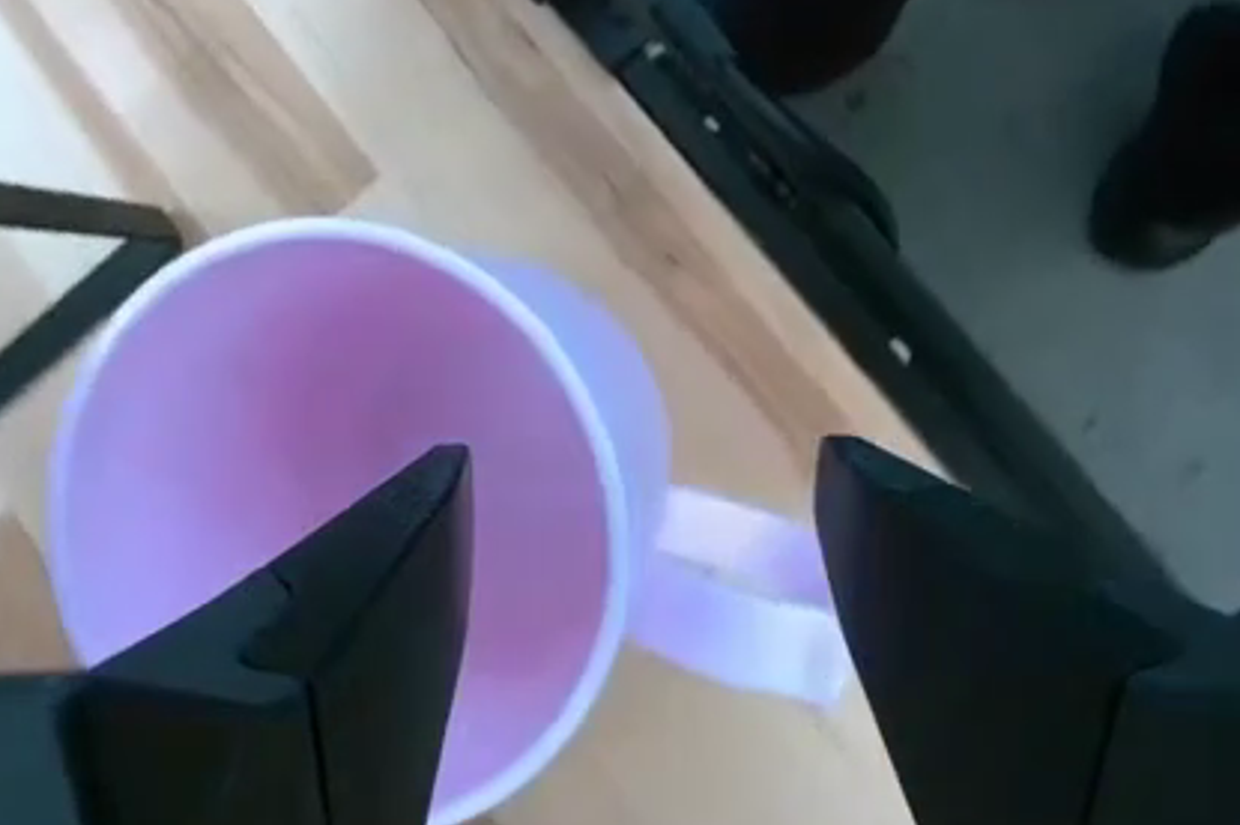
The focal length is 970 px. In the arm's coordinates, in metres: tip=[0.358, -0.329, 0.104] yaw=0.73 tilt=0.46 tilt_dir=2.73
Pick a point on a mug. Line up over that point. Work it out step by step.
Mug: at (324, 348)
Where the gripper would land: (695, 433)
Error right in the picture ≈ -0.066 m
Error up in the picture ≈ 0.018 m
Picture right, in the arm's axes = (cos(yaw), sin(yaw)) = (cos(0.73), sin(0.73)) = (0.745, 0.667)
Picture up, in the arm's axes = (-sin(yaw), cos(yaw)) = (-0.667, 0.745)
Move = error right × picture right + error up × picture up = -0.066 × (0.745, 0.667) + 0.018 × (-0.667, 0.745) = (-0.061, -0.031) m
Goal = tip + move = (0.358, -0.329) + (-0.061, -0.031) = (0.297, -0.360) m
Distance to move = √((-0.061)² + (-0.031)²) = 0.068 m
Lined up before the move (within 0.02 m)? 0.068 ≥ 0.02, so no
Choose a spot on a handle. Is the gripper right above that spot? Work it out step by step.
Handle: at (736, 617)
Where the gripper would land: (695, 433)
Error right in the picture ≈ 0.010 m
Error up in the picture ≈ -0.021 m
Picture right, in the arm's axes = (cos(yaw), sin(yaw)) = (cos(0.73), sin(0.73)) = (0.745, 0.667)
Picture up, in the arm's axes = (-sin(yaw), cos(yaw)) = (-0.667, 0.745)
Move = error right × picture right + error up × picture up = 0.010 × (0.745, 0.667) + (-0.021) × (-0.667, 0.745) = (0.021, -0.009) m
Goal = tip + move = (0.358, -0.329) + (0.021, -0.009) = (0.379, -0.338) m
Distance to move = √(0.021² + (-0.009)²) = 0.023 m
Lined up (within 0.02 m)? 0.023 ≥ 0.02, so no
